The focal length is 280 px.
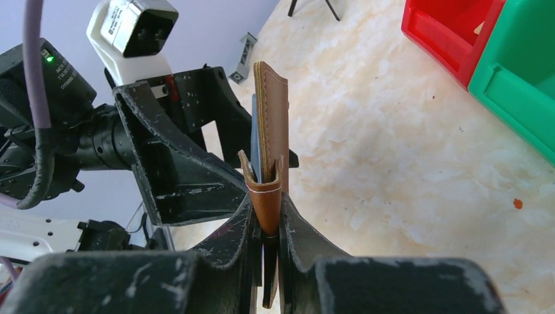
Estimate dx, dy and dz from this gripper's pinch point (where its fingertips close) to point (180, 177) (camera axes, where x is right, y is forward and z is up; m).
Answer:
(-0.063, 0.048, 0.007)

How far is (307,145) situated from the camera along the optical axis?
376mm

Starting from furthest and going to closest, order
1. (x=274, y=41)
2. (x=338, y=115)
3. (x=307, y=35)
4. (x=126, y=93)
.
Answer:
(x=274, y=41), (x=307, y=35), (x=338, y=115), (x=126, y=93)

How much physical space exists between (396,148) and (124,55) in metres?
0.24

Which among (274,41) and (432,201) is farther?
(274,41)

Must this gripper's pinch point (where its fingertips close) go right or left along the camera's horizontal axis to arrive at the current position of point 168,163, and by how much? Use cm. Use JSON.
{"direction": "left", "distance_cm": 7.1}

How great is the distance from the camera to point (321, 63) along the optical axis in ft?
1.44

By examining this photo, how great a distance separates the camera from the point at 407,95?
0.961ft

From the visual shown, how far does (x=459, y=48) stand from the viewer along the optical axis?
0.725 ft

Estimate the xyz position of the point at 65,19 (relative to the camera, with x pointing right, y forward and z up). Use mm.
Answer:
(-431, 569, 283)

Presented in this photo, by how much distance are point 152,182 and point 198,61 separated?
1.944ft

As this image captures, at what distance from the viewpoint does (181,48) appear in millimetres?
682

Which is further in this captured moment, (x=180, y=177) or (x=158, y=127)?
(x=180, y=177)

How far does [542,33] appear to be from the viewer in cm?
17.4

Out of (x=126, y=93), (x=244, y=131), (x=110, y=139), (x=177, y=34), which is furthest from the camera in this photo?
(x=177, y=34)

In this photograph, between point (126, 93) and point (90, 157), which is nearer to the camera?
point (126, 93)

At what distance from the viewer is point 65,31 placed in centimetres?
57.5

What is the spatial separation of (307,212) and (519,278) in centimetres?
19.0

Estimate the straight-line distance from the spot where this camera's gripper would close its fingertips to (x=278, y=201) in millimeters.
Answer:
41

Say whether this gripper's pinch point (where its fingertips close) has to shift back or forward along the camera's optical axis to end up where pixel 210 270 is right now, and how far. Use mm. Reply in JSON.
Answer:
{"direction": "back", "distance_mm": 113}

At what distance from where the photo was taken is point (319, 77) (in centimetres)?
42.5

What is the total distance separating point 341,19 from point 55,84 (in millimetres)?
401

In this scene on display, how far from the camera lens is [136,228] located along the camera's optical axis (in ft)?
2.38

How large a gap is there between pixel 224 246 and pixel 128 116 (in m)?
0.13

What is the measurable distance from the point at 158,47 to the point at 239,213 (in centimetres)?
17.9

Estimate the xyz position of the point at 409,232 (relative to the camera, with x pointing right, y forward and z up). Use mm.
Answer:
(108, 231, -60)

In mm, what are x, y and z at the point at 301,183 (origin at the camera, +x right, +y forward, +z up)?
(29, 352, -30)
